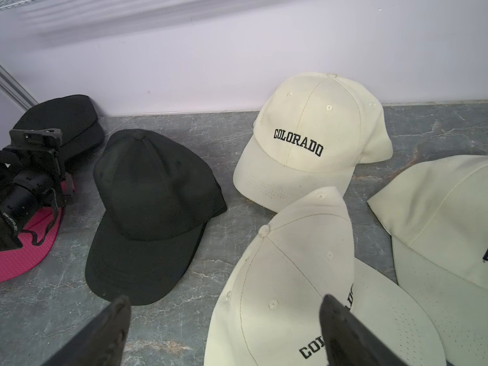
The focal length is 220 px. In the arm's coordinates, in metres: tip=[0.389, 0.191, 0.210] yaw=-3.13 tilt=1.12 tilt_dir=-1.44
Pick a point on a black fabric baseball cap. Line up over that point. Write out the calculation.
Black fabric baseball cap: pixel (158, 186)
Where the gripper would land: (255, 334)
Gap right in the picture ≈ -0.111 m
Gap up in the picture ≈ 0.149 m
Picture right, in the arm's axes = (cos(yaw), sin(yaw)) = (cos(-3.13), sin(-3.13)) = (-1.000, -0.012)
Picture up, in the arm's axes = (-sin(yaw), cos(yaw)) = (0.012, -1.000)
Move = gap right * picture right + gap up * picture up = -0.111 * (-1.000, -0.012) + 0.149 * (0.012, -1.000) = (0.113, -0.148) m
New position = tip + move = (0.389, 0.191) + (0.113, -0.148) = (0.502, 0.043) m
Length of the move = sqrt(0.113^2 + (-0.148)^2) = 0.186 m
Lined up to begin with (within 0.02 m)? 0.186 >= 0.02, so no
